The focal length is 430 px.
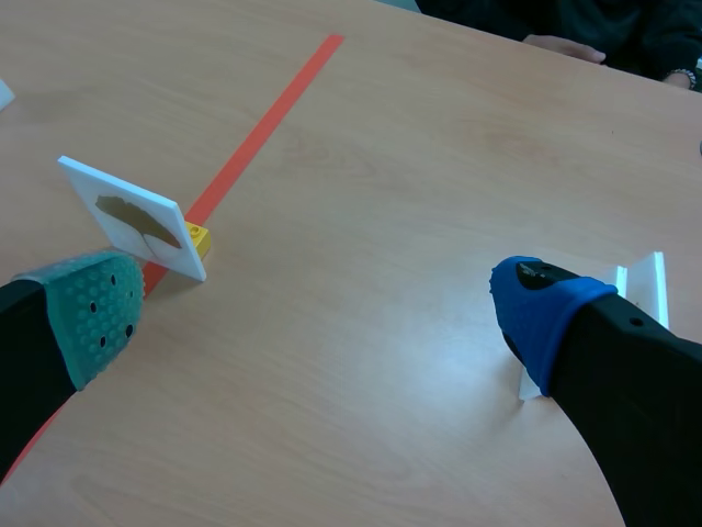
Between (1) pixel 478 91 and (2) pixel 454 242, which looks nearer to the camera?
(2) pixel 454 242

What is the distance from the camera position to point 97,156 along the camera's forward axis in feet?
1.395

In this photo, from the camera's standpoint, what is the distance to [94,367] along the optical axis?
0.318ft

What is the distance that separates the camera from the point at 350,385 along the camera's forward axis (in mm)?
329

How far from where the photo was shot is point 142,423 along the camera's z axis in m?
0.306

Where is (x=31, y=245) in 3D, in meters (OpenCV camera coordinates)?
(-0.287, -0.014, 0.372)

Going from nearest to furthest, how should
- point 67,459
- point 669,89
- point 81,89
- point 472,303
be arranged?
1. point 67,459
2. point 472,303
3. point 81,89
4. point 669,89

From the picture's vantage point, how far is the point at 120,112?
0.458m

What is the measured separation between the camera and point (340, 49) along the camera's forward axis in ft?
1.742

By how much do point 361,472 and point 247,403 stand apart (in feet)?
0.317

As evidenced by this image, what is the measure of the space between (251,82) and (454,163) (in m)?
0.249

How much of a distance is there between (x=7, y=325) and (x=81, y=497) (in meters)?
0.279

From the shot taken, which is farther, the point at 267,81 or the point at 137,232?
the point at 267,81

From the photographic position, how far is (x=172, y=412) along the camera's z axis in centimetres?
31.1

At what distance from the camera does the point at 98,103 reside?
46.3 cm

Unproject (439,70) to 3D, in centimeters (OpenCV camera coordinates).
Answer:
(9.9, -23.2, 52.0)

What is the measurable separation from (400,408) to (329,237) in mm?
161
